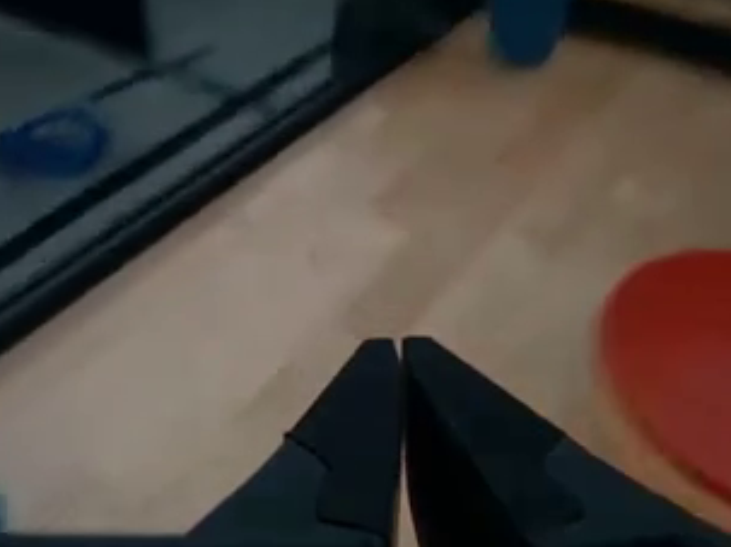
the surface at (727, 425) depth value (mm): 370
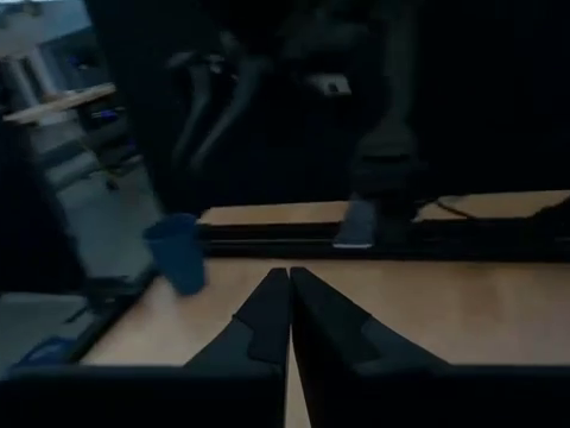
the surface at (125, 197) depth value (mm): 3375
